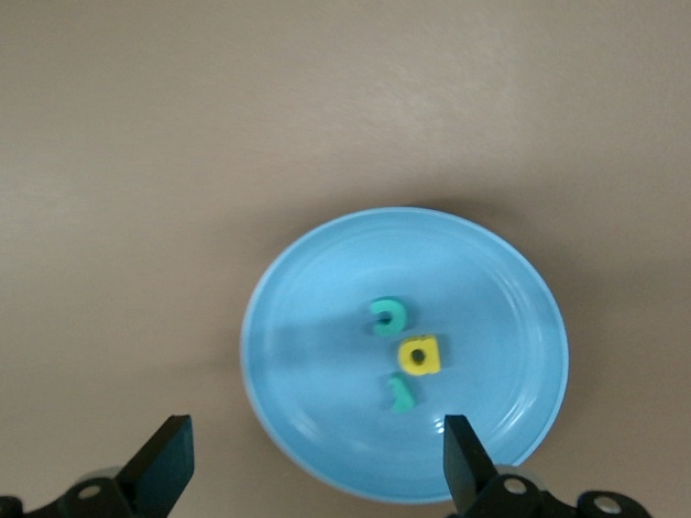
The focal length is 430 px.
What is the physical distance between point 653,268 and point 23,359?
1.450ft

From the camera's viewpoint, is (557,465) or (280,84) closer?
(280,84)

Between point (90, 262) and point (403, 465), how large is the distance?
25.9cm

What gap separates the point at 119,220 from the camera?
0.288 m

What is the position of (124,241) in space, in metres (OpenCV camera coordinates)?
(-0.151, -0.012, 0.291)

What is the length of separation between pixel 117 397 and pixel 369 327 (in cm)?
20.5

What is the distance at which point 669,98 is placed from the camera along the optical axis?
227 millimetres

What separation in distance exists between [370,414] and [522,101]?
216 mm

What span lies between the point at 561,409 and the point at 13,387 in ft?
1.338

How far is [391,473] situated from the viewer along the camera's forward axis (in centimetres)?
28.8

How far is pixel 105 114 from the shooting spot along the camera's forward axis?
27.2 centimetres

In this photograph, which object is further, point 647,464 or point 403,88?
point 647,464

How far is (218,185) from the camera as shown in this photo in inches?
10.74

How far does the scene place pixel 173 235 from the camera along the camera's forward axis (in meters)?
0.285

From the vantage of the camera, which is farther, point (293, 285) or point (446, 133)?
point (293, 285)

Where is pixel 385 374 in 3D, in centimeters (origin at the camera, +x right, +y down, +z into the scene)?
(2.6, 7.6, 28.1)

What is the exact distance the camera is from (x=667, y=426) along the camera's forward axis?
0.881 ft

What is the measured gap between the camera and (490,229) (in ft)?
0.839

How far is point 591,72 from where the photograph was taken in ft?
0.752

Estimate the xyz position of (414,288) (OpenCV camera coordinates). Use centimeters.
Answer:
(4.3, 1.8, 26.5)

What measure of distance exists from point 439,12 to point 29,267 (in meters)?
0.323
